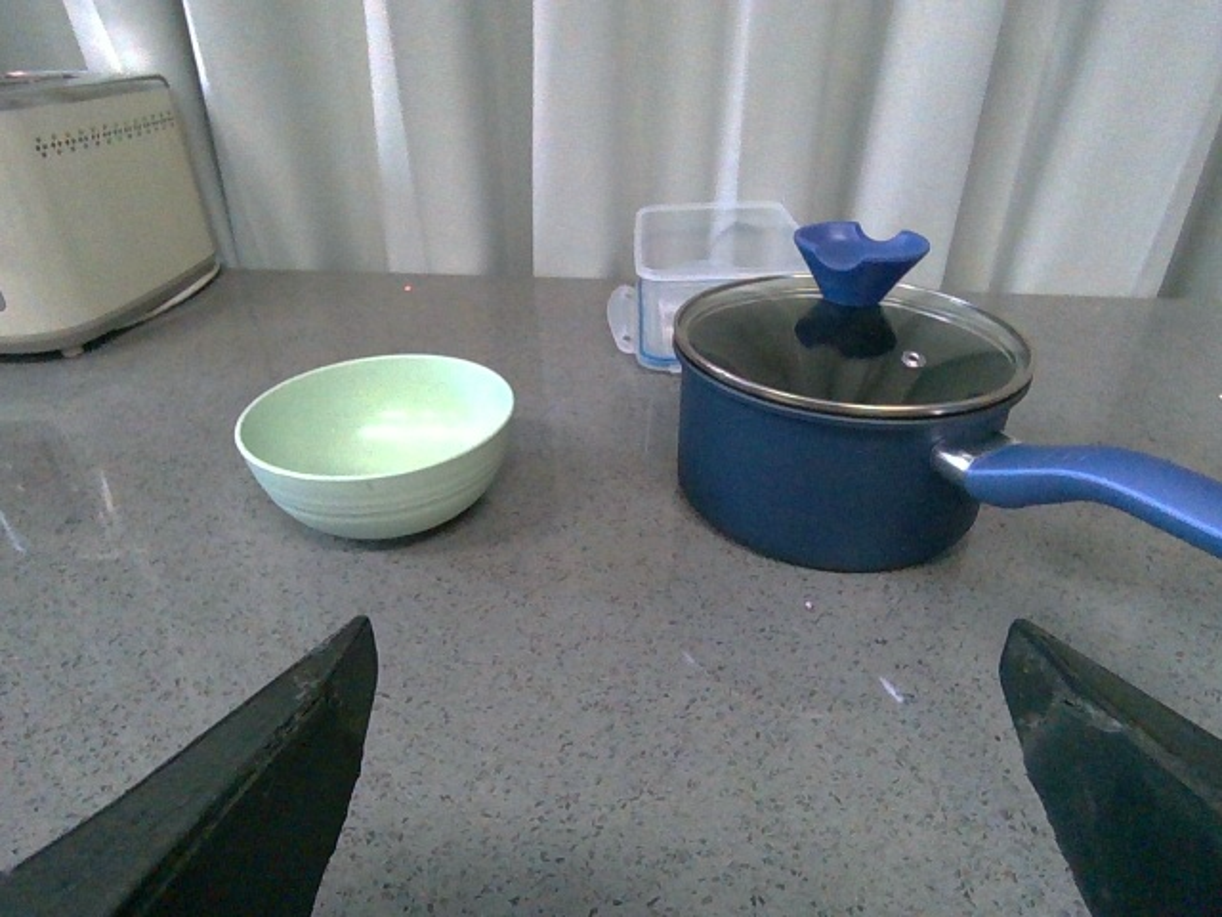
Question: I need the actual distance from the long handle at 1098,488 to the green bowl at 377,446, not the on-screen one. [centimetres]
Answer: Close to 34.7 cm.

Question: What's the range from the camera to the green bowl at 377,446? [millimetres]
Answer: It's roughly 431 mm from the lens.

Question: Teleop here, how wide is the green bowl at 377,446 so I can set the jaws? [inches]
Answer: 4.6 in, roughly.

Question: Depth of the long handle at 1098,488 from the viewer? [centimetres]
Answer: The camera is 25.7 cm from the long handle at 1098,488.

